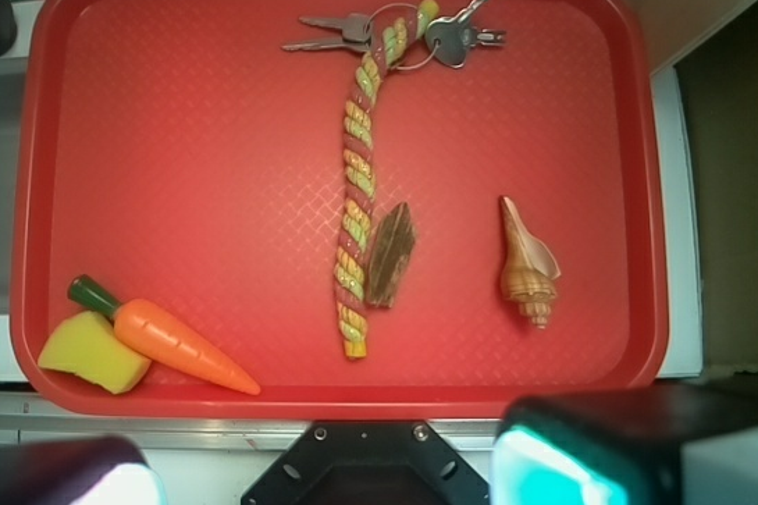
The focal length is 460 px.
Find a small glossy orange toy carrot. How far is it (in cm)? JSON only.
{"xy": [181, 344], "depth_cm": 26.9}
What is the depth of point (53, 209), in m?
0.29
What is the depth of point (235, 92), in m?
0.30
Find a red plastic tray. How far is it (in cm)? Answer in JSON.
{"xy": [189, 131], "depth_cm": 29.6}
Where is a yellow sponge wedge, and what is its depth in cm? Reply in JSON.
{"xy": [91, 355], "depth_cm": 26.1}
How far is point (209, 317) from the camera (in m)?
0.29
